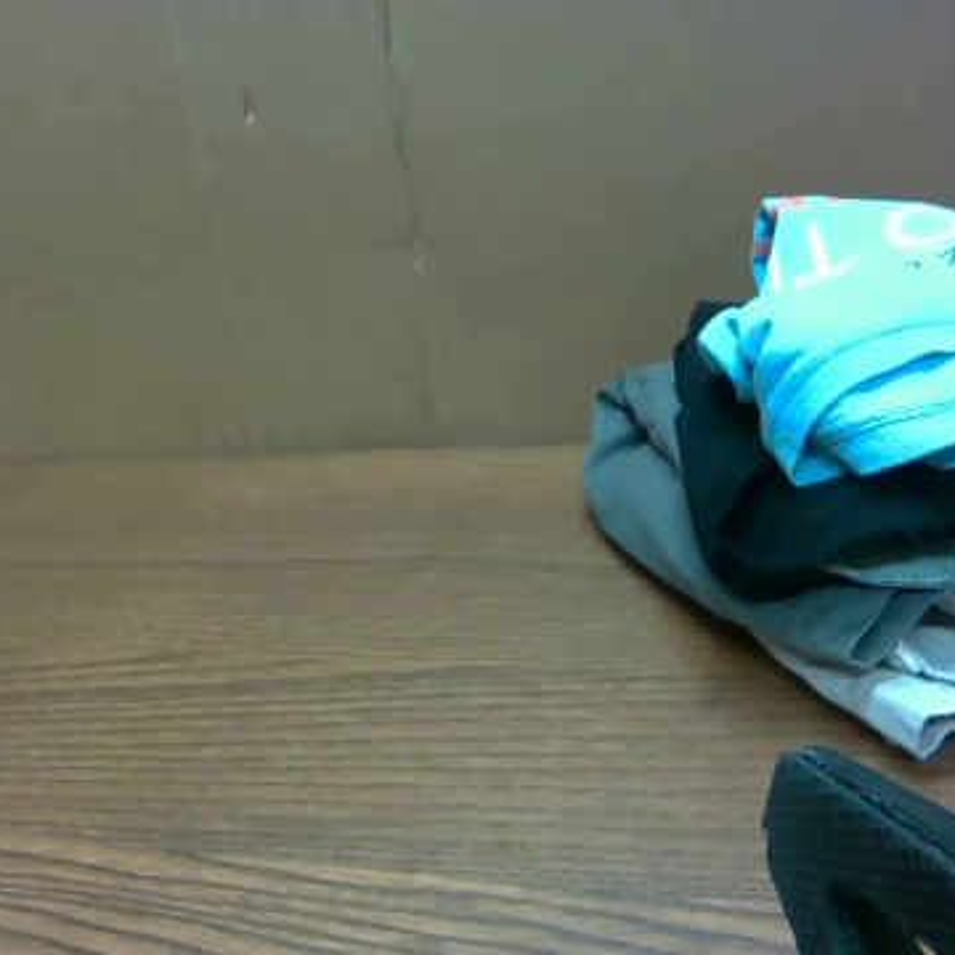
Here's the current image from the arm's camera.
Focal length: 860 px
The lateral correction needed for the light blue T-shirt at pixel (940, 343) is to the right.
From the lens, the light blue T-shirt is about 320 mm away.
